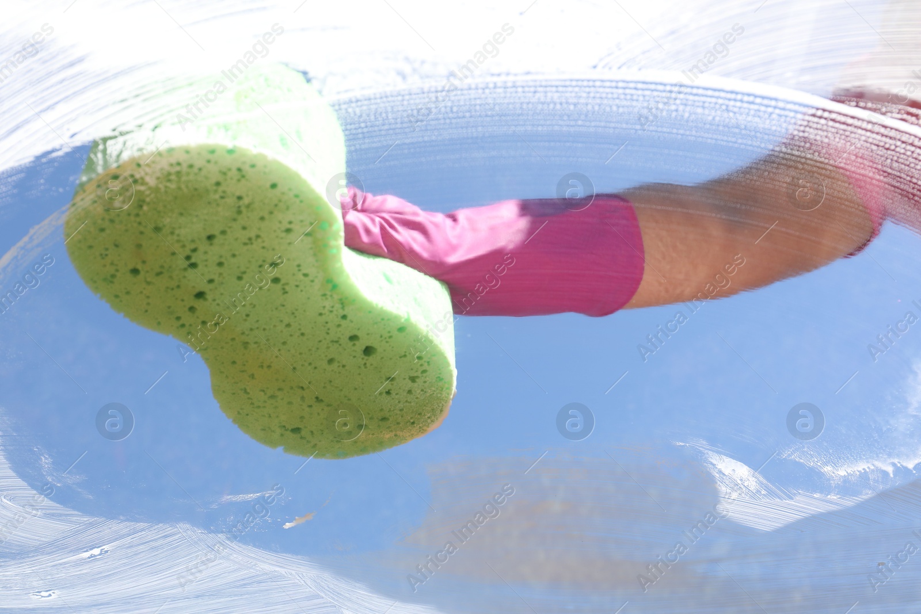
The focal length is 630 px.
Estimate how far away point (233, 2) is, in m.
0.365
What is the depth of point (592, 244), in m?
0.376
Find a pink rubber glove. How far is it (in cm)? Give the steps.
Location: (509, 251)
Edge pixels: (345, 232), (641, 268)
Size in pixels = sqrt((641 - 345)^2 + (268 - 232)^2) = 298 px
Real size ≈ 17.6 cm
Distance from the camera = focal length * real size / size in pixels = 630 * 17.6 / 298 = 37.2 cm
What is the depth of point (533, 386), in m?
0.419
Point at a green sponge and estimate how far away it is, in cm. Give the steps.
Location: (263, 271)
Edge pixels: (136, 130), (413, 437)
Size in pixels = sqrt((413 - 136)^2 + (437 - 130)^2) = 413 px
Real size ≈ 21.5 cm
Distance from the camera = focal length * real size / size in pixels = 630 * 21.5 / 413 = 32.8 cm
